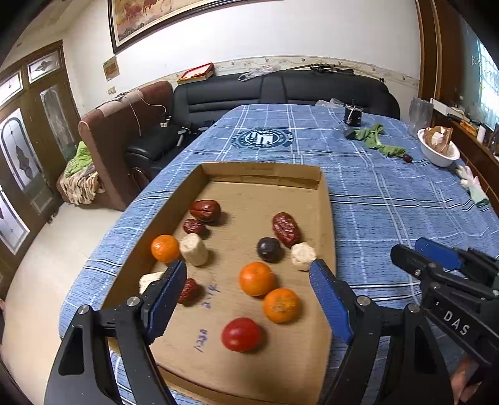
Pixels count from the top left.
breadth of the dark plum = 30 millimeters.
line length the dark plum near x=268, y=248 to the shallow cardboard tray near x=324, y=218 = 82 millimeters.
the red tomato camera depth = 126 millimeters.
